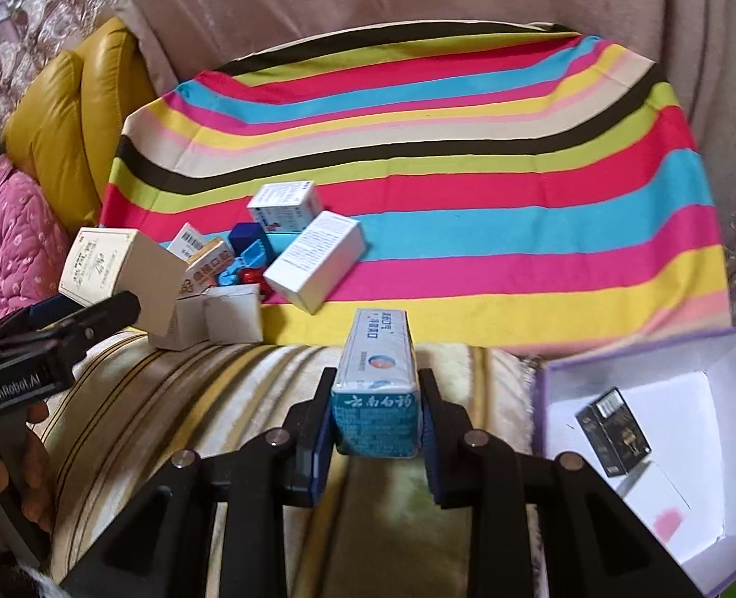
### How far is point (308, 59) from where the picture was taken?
0.518 m

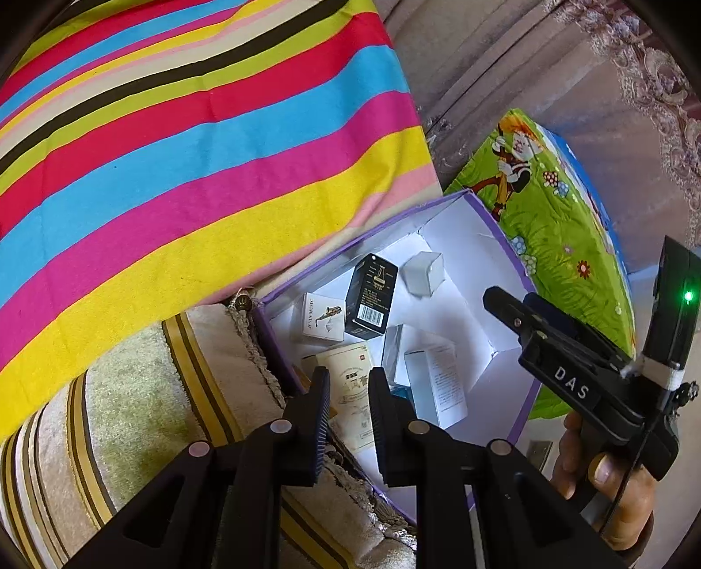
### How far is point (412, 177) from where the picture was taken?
0.245 m

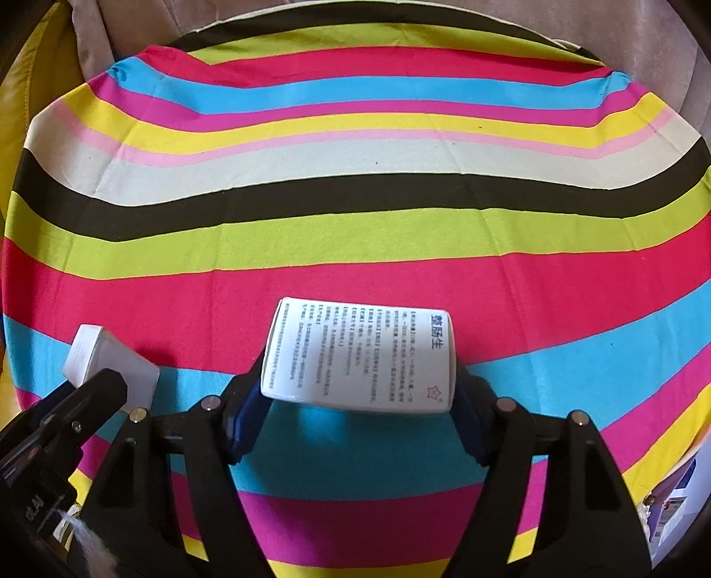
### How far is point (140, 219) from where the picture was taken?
0.195 m

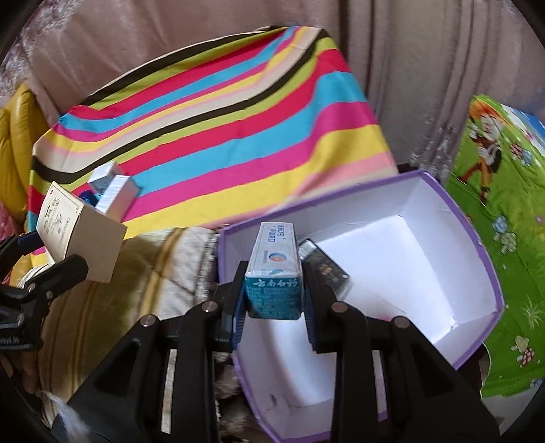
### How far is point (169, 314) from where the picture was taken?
0.125 m

